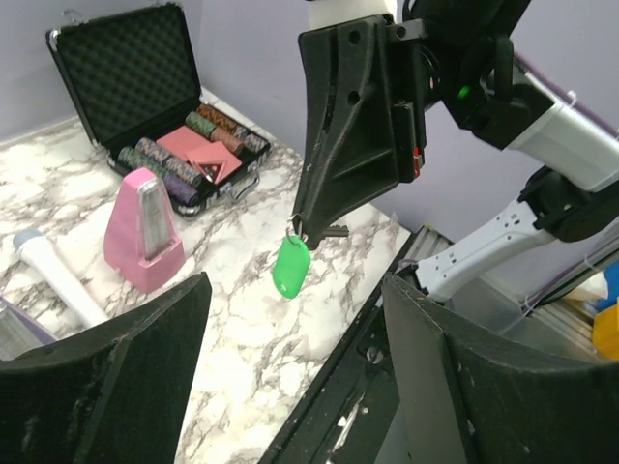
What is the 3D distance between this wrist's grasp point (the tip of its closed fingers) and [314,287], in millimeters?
584

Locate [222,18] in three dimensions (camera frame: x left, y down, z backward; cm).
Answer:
(21.8, -53.3, -91.8)

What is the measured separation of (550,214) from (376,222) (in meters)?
0.442

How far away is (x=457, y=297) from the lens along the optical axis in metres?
0.827

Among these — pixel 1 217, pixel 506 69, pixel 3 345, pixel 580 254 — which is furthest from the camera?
pixel 580 254

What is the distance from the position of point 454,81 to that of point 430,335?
26.6cm

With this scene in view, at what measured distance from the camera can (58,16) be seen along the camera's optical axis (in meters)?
0.665

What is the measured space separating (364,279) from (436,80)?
543mm

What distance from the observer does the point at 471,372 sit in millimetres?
67

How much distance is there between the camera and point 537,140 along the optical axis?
1.177 feet

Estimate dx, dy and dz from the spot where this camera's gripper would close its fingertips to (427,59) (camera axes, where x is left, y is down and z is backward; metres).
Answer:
(-0.087, -0.143, -0.114)

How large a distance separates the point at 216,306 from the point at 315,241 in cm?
46.2

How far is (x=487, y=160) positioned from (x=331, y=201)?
0.655 metres

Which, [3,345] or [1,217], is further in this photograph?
[1,217]

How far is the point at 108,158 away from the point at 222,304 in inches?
14.41

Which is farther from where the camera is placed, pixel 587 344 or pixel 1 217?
pixel 587 344

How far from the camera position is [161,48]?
786mm

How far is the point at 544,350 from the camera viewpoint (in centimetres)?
81.1

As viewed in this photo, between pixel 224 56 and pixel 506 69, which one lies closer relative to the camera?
pixel 506 69

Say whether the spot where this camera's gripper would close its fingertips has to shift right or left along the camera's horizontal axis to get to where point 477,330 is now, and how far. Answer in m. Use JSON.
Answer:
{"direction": "right", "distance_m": 0.046}

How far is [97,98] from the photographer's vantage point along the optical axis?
0.692 meters

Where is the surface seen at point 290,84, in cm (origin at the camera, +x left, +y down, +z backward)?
(5.2, -37.1, -92.1)

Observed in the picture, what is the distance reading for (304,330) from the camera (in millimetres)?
666

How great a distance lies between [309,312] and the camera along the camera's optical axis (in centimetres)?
69.1

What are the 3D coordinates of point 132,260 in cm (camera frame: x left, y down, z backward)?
(27.4, 3.7, -57.8)

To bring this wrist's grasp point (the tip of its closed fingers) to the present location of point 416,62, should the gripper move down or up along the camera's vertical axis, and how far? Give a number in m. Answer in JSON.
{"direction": "up", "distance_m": 0.123}

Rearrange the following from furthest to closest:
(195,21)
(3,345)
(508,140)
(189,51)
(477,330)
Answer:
(195,21)
(189,51)
(3,345)
(508,140)
(477,330)
